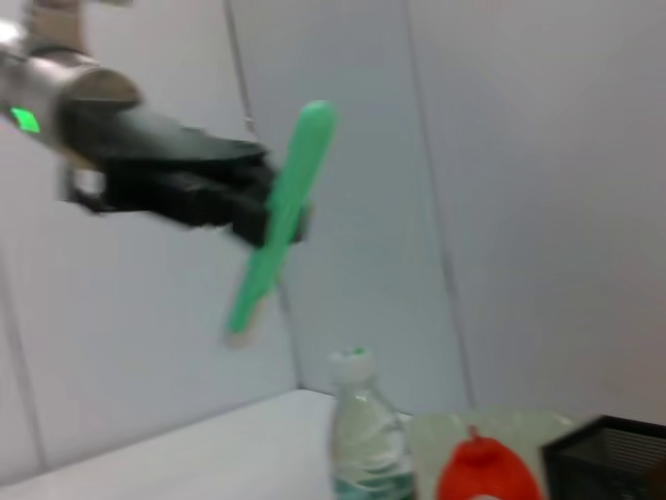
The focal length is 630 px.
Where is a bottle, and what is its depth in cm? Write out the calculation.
Position in the image: (370, 457)
Edges: (332, 427), (401, 422)
Span in pixels = sqrt((401 - 332)^2 + (427 - 422)^2) = 69 px
Physical span: about 4.8 cm
Distance = focal length * physical span / span in pixels = 630 * 4.8 / 69 = 43.8 cm
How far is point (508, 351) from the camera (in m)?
0.683
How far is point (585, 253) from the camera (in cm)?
58.5
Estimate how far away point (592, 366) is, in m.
0.603
